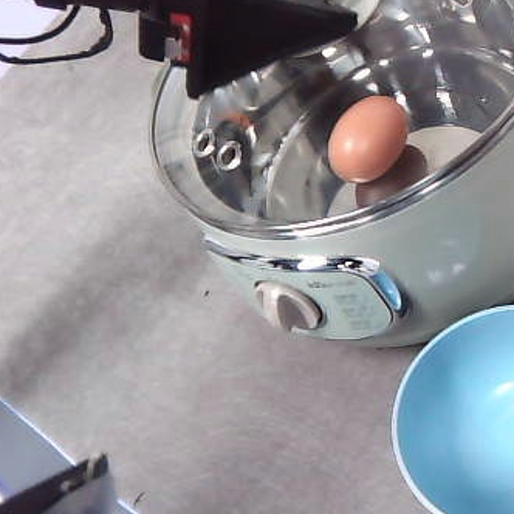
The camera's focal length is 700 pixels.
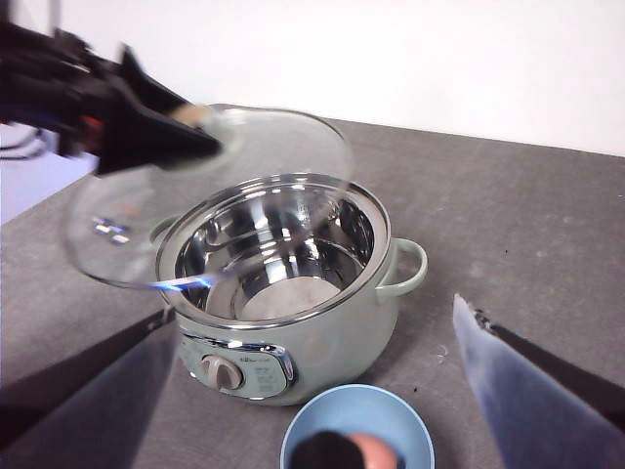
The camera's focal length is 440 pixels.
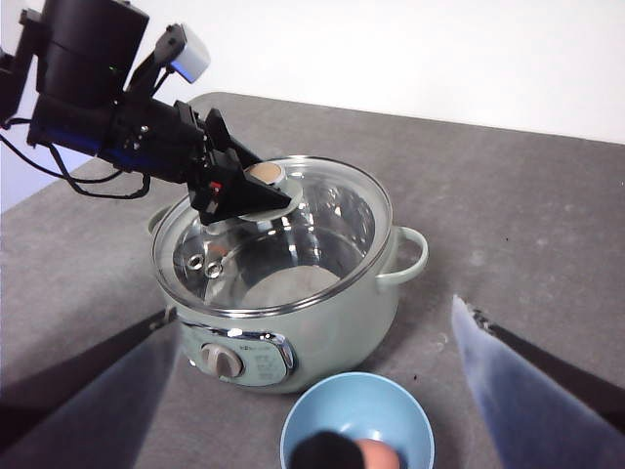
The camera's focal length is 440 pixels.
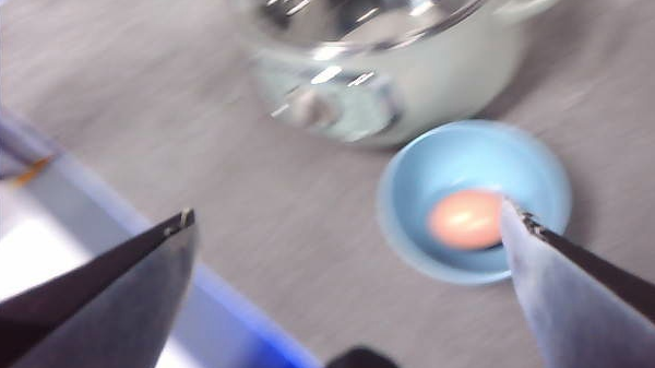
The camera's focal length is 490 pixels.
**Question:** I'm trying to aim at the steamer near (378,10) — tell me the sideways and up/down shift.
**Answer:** right by 27 mm and up by 0 mm

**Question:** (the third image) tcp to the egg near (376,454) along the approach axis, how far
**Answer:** approx. 163 mm

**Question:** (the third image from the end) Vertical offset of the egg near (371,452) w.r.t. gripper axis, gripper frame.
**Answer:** down by 244 mm

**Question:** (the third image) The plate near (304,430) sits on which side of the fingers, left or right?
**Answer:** left

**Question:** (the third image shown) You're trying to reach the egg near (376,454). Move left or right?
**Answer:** right

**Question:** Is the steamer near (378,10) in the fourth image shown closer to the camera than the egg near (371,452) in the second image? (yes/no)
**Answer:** no

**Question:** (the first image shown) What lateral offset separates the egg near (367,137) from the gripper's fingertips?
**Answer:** right by 5 mm

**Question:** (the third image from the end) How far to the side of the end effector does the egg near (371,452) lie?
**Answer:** right by 45 mm

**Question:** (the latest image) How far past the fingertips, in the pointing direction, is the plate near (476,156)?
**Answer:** approx. 235 mm

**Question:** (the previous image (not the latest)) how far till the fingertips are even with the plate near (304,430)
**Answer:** approx. 178 mm

